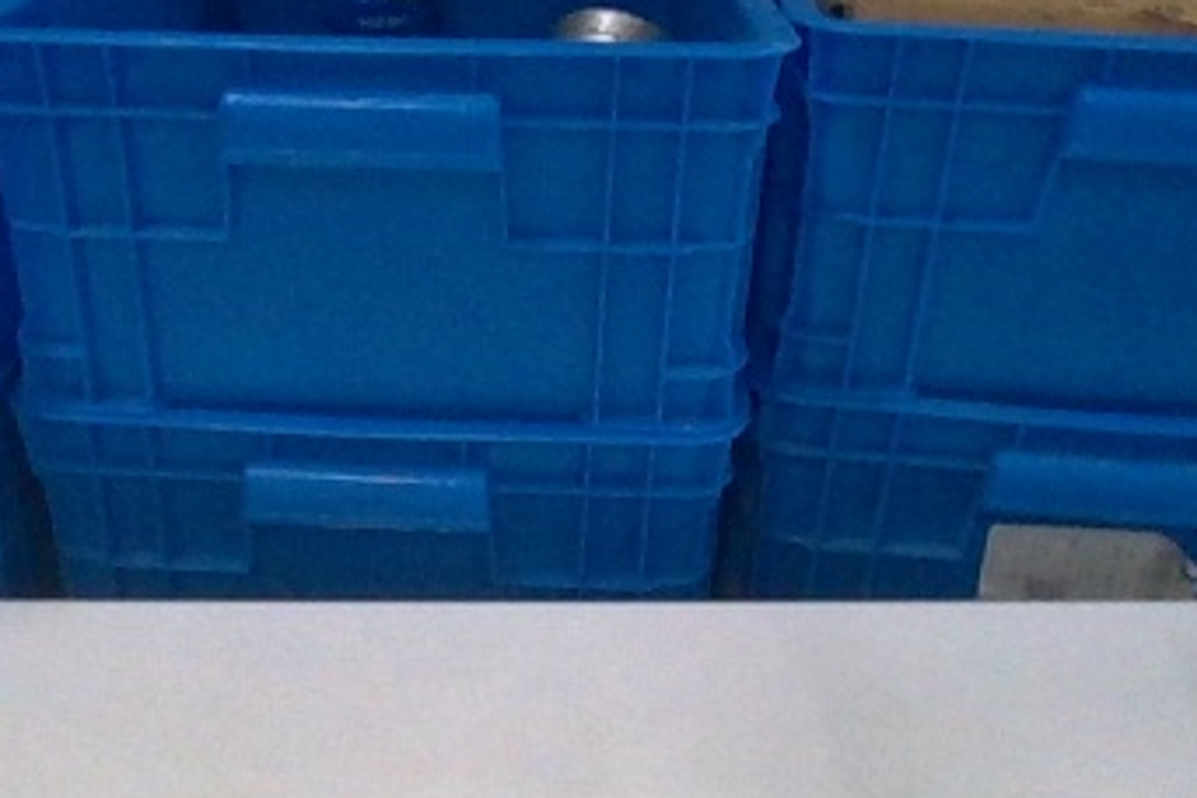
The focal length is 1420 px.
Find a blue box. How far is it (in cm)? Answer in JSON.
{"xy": [477, 215], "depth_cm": 54.4}
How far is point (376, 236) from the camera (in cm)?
55.1
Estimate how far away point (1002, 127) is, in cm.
55.4
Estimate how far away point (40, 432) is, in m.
0.606
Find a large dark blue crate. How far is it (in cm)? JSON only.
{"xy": [1170, 225], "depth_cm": 56.6}
